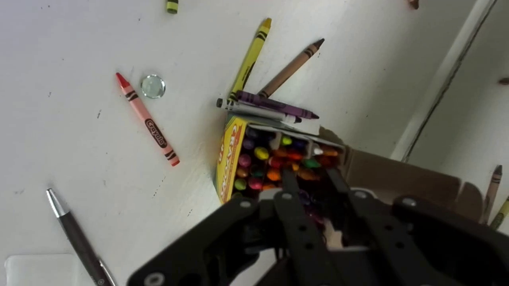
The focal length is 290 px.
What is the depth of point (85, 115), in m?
0.242
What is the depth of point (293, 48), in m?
0.276
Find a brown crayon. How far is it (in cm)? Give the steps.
Location: (304, 56)
Edges: (262, 96), (322, 38)
Span in pixels = √((322 - 262)² + (96 - 38)²) = 83 px
Physical span ≈ 8.1 cm
Depth = focal length × physical span / span in pixels = 290 × 8.1 / 83 = 28.3 cm
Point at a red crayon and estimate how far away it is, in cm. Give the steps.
Location: (136, 103)
Edges: (116, 73), (176, 164)
Span in pixels = √((176 - 116)² + (164 - 73)²) = 109 px
Physical span ≈ 9.1 cm
Depth = focal length × physical span / span in pixels = 290 × 9.1 / 109 = 24.2 cm
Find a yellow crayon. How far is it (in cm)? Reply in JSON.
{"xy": [253, 52], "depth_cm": 26.2}
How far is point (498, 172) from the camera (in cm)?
38.3
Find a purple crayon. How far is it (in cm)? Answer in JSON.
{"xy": [248, 97], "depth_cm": 25.6}
